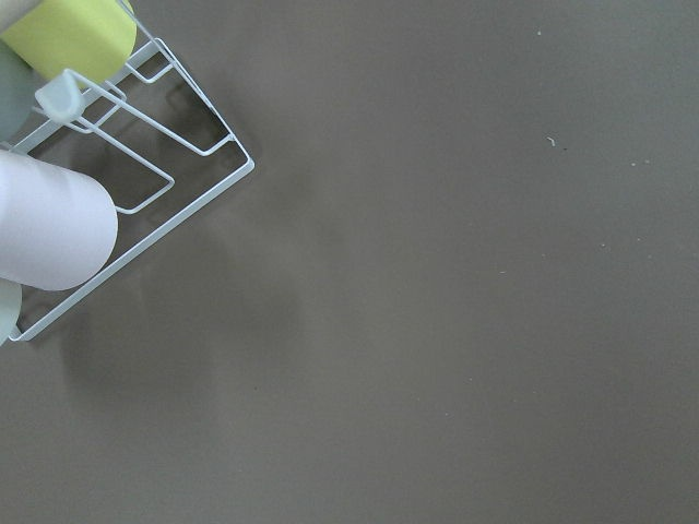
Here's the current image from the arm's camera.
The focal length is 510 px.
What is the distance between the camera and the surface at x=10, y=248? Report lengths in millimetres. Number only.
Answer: 249
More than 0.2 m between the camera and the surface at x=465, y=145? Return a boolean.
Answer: True
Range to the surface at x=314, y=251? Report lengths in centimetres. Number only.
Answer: 38.3
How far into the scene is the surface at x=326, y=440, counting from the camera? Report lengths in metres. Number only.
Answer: 0.365
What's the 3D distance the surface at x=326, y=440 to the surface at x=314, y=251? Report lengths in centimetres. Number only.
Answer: 13.8
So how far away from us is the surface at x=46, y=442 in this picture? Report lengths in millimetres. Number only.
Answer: 383
